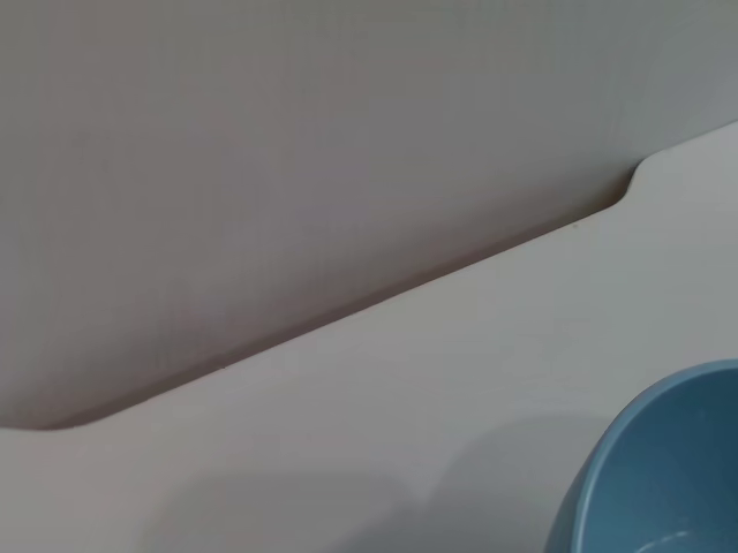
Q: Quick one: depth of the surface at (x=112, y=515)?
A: about 27.7 cm
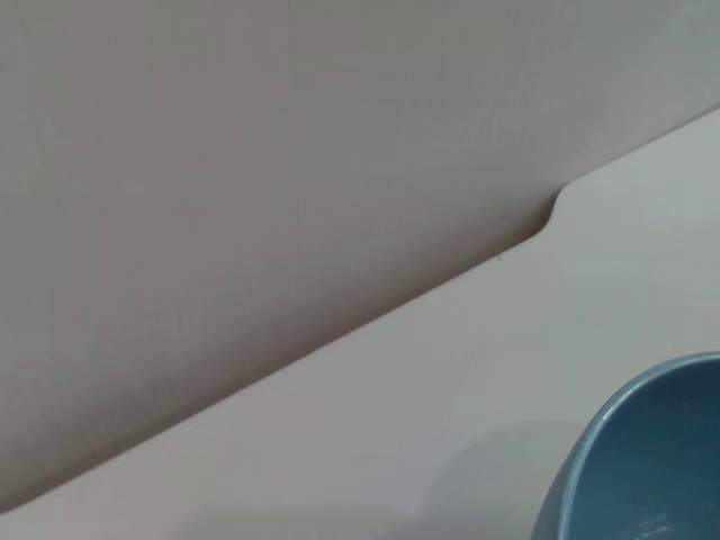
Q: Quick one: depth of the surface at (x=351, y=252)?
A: about 34.6 cm
